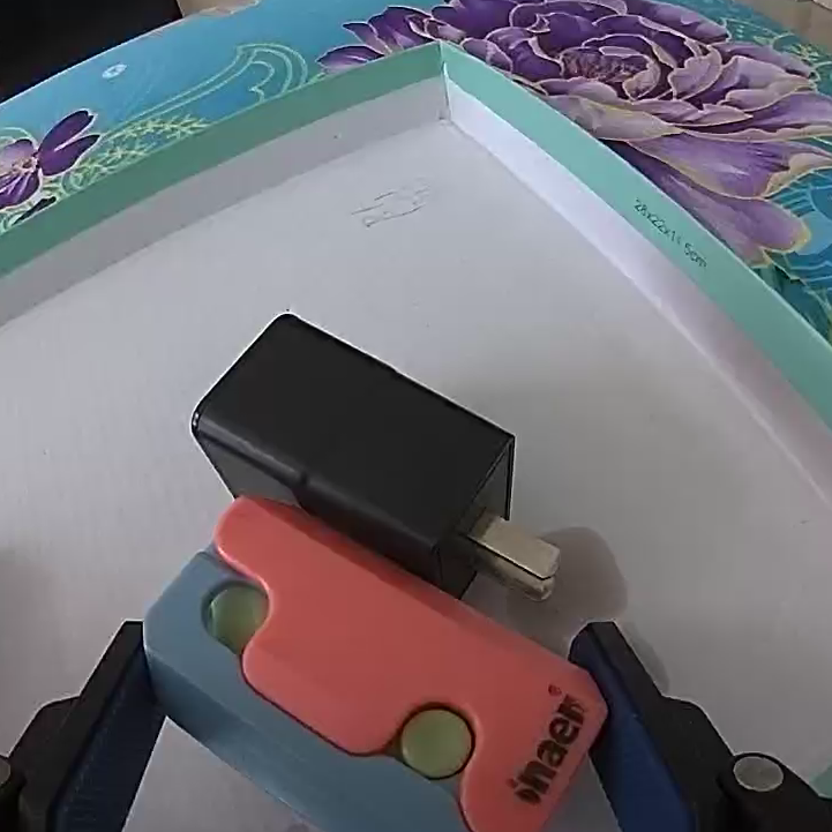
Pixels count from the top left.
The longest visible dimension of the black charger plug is 6.6 centimetres.
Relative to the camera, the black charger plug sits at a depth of 11.3 centimetres.
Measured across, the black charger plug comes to 2.8 centimetres.
